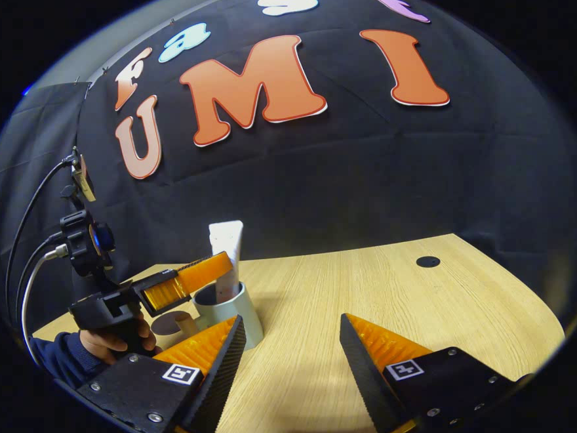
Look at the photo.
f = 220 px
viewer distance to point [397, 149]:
40.4 centimetres.
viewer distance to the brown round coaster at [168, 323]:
30.6 centimetres.
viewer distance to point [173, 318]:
32.4 centimetres.
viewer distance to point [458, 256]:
32.7 centimetres.
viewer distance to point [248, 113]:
44.6 centimetres.
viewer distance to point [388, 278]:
33.9 centimetres.
